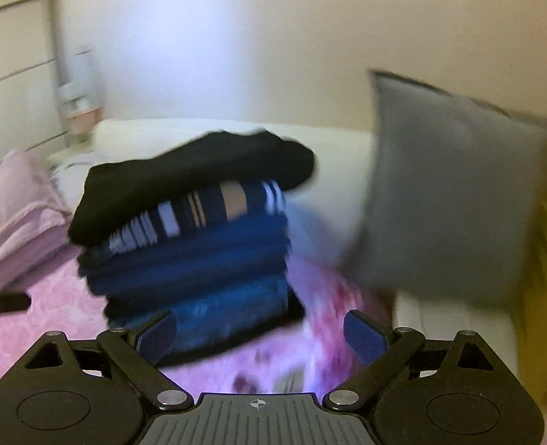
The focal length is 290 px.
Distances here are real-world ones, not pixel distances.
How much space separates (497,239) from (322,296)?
40.6cm

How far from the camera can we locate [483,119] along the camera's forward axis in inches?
16.81

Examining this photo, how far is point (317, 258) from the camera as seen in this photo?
2.301 ft

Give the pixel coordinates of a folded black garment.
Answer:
[188, 175]

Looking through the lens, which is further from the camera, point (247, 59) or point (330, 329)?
point (247, 59)

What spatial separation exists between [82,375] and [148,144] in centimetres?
107.0

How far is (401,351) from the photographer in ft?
0.24

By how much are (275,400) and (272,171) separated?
1.452 feet

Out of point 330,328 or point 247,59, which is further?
point 247,59

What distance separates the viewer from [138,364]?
0.06 metres

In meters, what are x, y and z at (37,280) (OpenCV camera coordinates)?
(-0.692, 0.156, 0.621)

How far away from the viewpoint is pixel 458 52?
1.661ft

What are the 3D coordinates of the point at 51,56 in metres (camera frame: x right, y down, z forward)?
(-1.607, -1.298, 1.383)

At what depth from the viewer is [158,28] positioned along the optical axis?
941 millimetres

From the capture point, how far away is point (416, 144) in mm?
502

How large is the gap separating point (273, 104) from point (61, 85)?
182.9 cm

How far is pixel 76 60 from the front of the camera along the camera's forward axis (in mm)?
1374

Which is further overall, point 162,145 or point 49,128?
point 49,128
